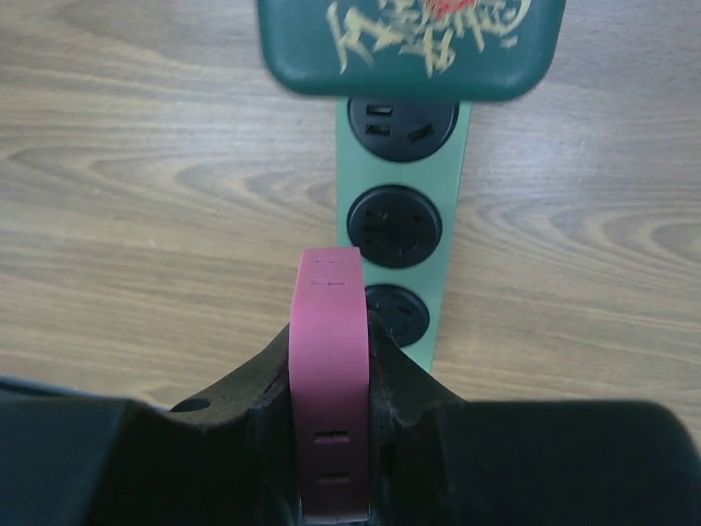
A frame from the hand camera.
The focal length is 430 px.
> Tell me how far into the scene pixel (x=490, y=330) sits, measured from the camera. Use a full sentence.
Relative to the camera, pixel (x=490, y=330) sits at a depth of 22.3 cm.
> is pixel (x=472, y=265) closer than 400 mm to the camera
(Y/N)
Y.
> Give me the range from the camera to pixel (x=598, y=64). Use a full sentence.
In camera coordinates, pixel (x=598, y=64) has a depth of 15.0 cm.
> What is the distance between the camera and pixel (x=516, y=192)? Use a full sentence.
From the lens, pixel (x=516, y=192) is about 18.1 cm away.
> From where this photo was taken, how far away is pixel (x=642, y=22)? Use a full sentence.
The depth of pixel (x=642, y=22) is 14.2 cm.
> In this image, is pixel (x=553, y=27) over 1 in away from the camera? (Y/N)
Y.
